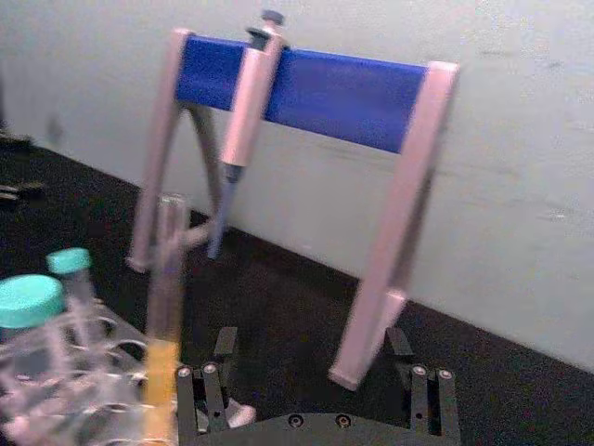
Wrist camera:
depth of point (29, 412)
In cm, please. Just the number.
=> 21.7
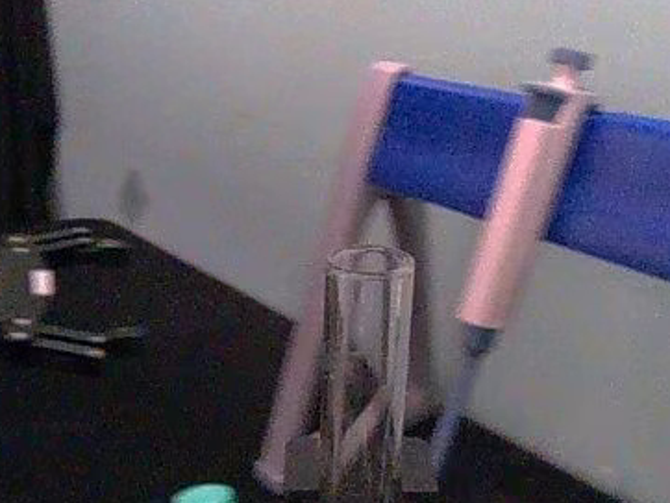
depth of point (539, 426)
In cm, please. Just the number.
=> 53.3
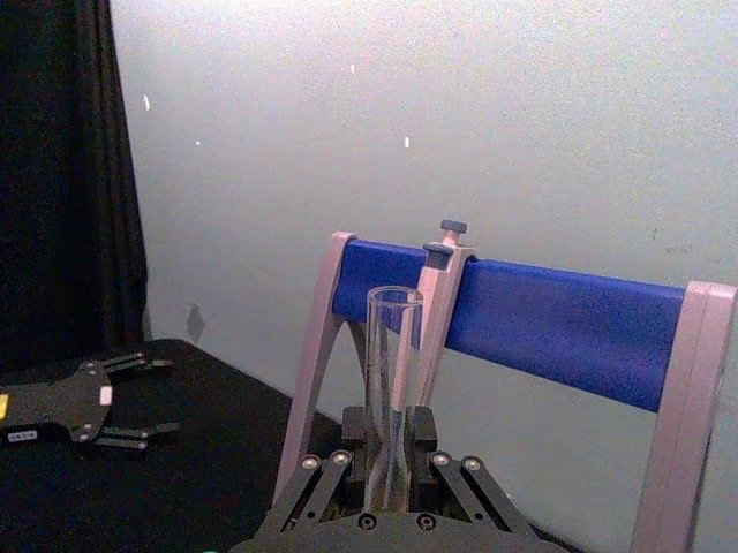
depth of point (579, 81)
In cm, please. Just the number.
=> 36.0
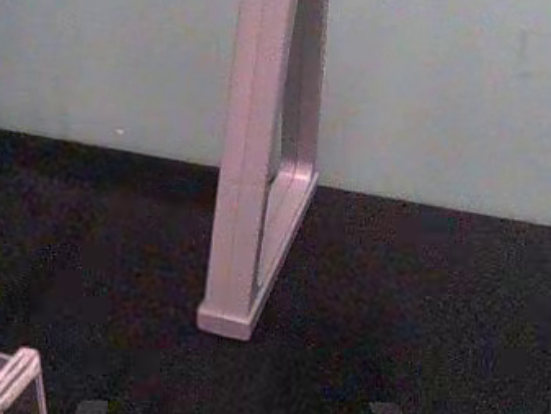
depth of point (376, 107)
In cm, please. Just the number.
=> 41.6
